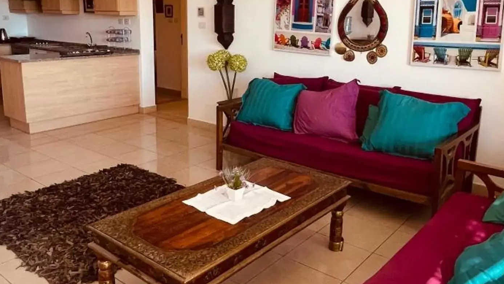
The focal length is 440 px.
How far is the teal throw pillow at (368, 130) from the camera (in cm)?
346.7
